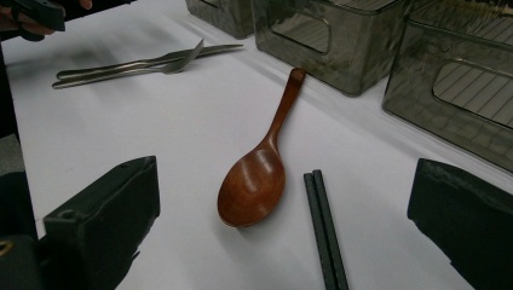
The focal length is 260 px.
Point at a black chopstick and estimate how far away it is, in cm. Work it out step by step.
Location: (332, 254)
Edges: (314, 233), (334, 229)
Span in pixels = √((334 − 314)² + (233 − 229)²) = 20 px
True span ≈ 1.2 cm
Depth = focal length × true span / span in pixels = 260 × 1.2 / 20 = 15.6 cm
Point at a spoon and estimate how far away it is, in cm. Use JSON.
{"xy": [253, 184], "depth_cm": 17.3}
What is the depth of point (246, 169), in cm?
18.1
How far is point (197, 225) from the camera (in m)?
0.172
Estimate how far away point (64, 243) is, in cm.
5.3
